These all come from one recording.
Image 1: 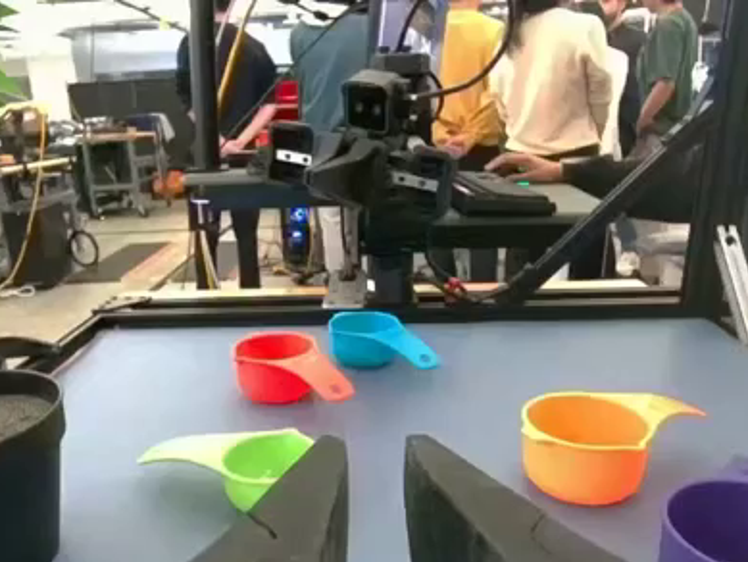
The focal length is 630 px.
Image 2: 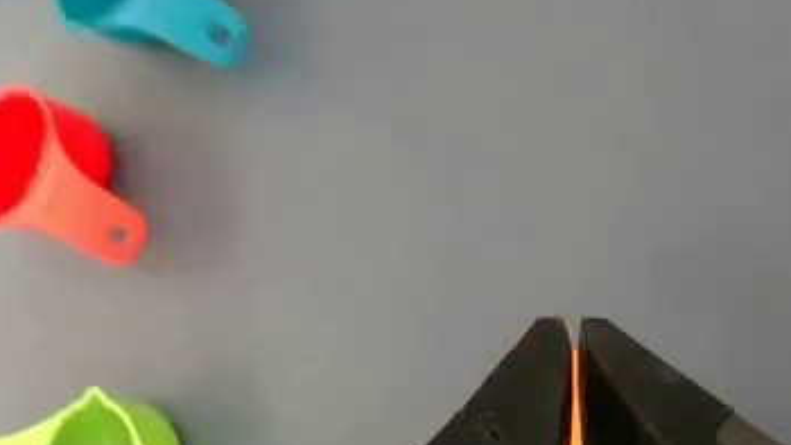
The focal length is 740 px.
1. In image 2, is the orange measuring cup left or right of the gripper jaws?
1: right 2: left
2
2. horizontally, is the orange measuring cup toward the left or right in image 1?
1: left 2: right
2
